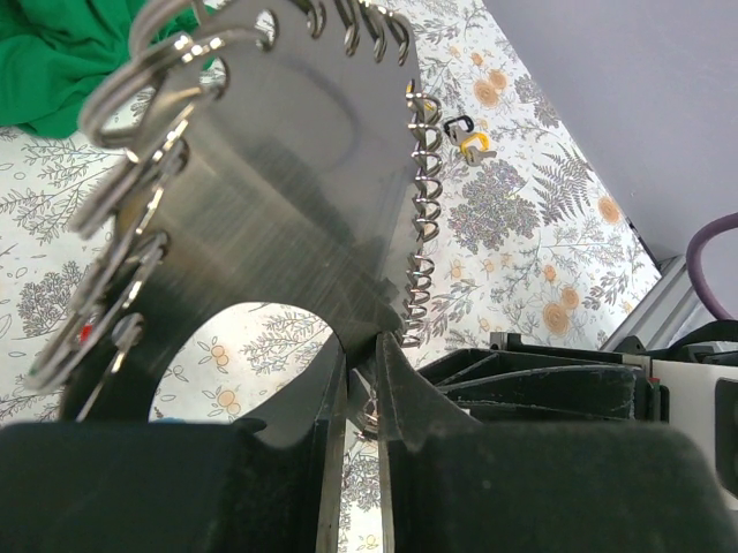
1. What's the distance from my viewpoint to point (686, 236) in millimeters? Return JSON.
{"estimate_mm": 654}
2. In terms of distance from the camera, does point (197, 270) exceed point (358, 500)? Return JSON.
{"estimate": false}
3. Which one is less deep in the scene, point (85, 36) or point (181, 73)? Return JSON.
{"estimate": "point (181, 73)"}
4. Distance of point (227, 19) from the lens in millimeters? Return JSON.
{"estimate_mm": 76}
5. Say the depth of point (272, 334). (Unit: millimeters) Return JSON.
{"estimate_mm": 367}
